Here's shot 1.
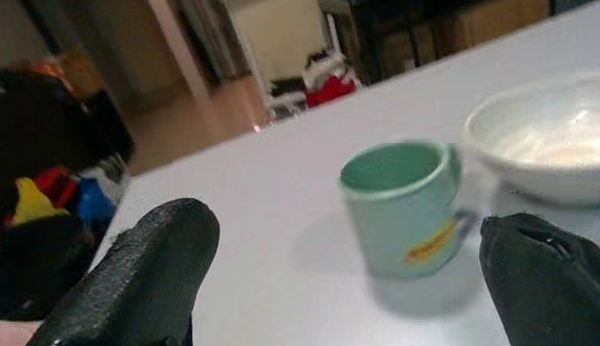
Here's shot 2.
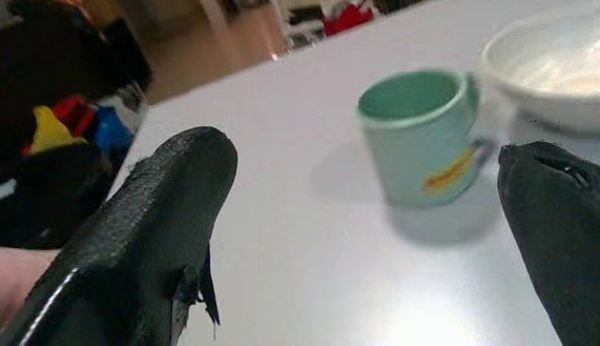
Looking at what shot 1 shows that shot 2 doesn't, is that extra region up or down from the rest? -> up
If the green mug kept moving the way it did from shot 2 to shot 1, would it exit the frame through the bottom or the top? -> the bottom
